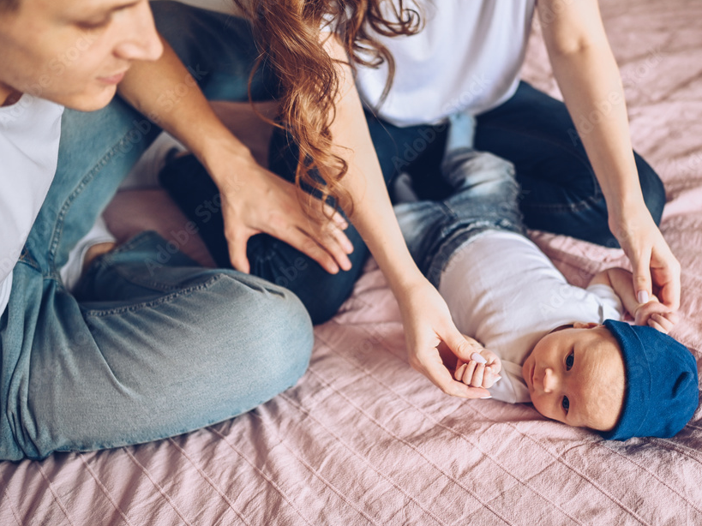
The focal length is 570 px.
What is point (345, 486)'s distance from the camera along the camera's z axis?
0.73m

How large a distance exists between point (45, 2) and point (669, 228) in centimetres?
99

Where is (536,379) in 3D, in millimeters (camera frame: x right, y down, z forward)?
(271, 171, 818)

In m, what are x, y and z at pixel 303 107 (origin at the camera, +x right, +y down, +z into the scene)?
(-0.07, -0.22, 0.81)

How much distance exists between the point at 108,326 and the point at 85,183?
0.26 m

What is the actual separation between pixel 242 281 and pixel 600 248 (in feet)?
2.13

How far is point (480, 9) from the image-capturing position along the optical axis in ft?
3.24

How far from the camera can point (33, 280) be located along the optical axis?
2.83ft

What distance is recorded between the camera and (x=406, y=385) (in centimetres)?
85

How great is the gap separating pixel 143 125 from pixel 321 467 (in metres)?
0.67

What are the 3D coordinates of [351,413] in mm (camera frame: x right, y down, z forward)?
(2, 218, 828)

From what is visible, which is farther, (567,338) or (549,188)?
(549,188)

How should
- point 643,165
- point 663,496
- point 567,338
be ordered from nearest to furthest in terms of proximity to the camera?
1. point 663,496
2. point 567,338
3. point 643,165

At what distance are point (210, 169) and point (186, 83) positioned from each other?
0.15 metres

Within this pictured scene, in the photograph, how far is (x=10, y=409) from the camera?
0.77m

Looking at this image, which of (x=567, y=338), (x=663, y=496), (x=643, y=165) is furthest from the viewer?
(x=643, y=165)

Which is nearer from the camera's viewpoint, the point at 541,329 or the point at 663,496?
the point at 663,496

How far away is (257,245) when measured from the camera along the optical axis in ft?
3.34

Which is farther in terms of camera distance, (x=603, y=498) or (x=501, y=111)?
(x=501, y=111)

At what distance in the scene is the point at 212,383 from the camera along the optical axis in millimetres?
816

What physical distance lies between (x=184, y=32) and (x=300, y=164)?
438 mm

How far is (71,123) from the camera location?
0.91 metres

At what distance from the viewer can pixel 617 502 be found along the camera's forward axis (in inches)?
26.0
